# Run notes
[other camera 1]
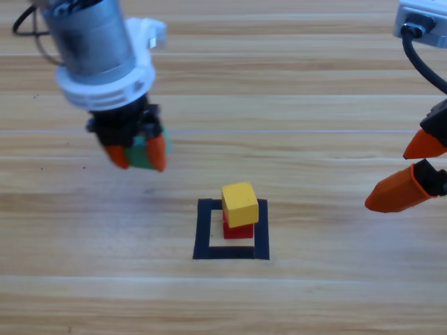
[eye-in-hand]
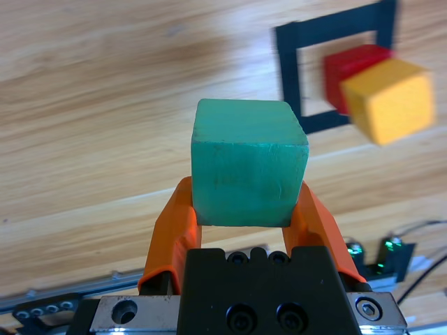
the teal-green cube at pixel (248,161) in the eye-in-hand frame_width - 4.2 cm.
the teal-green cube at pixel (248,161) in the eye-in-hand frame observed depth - 10.1 cm.
